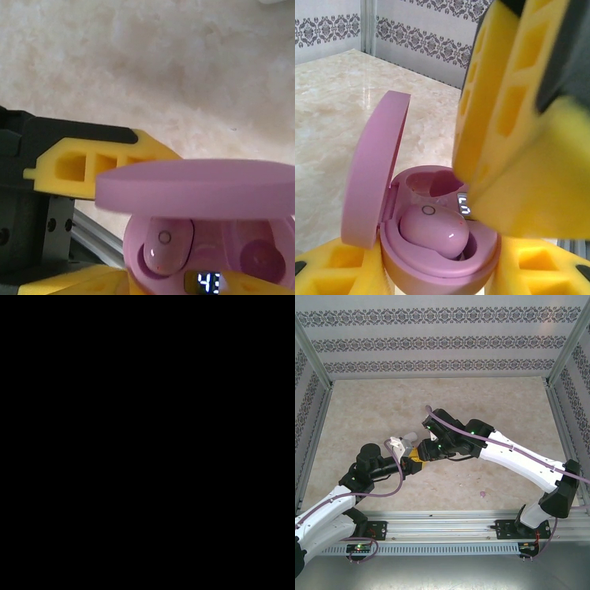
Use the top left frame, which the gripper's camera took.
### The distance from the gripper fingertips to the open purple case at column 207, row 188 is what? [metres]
0.042 metres in a straight line.

